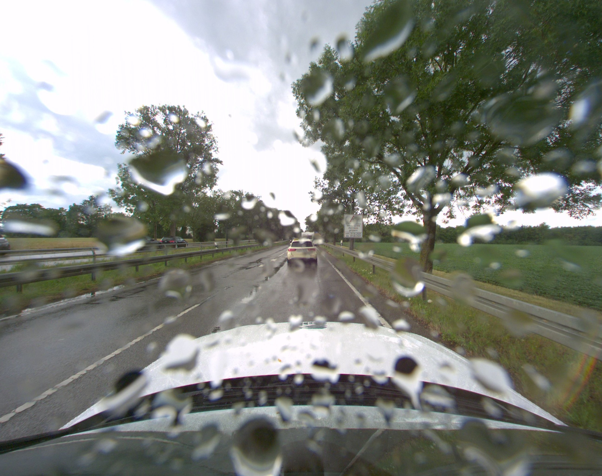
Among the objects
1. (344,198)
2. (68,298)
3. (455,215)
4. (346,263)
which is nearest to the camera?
(68,298)

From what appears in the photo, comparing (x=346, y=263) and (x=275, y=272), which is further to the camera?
(x=346, y=263)

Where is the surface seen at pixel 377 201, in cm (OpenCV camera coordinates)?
(846, -408, 2654)

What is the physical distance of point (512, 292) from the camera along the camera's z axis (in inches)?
426

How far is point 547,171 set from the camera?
625cm

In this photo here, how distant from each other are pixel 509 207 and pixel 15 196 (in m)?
46.1

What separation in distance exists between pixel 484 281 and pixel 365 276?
11.5 meters

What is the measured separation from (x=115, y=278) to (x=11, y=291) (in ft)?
8.01

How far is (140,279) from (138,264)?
1.16 meters

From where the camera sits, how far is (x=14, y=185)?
23932 millimetres

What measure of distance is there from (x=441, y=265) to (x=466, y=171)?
51.0ft

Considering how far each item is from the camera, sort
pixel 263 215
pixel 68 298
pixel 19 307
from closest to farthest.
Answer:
pixel 19 307 → pixel 68 298 → pixel 263 215

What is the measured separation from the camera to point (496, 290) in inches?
417

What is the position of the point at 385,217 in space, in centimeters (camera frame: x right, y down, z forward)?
(1006, -243, 2838)

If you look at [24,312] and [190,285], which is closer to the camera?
[24,312]

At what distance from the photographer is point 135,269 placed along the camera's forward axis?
430 inches

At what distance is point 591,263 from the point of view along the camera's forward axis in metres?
25.3

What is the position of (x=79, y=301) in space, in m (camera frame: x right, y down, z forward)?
(-5.83, 1.66, 5.81)

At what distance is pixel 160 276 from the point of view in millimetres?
10110

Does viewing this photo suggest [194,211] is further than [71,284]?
Yes

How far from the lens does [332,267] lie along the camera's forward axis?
11411 millimetres

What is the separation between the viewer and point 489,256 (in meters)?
32.4

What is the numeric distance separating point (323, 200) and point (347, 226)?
40.0ft
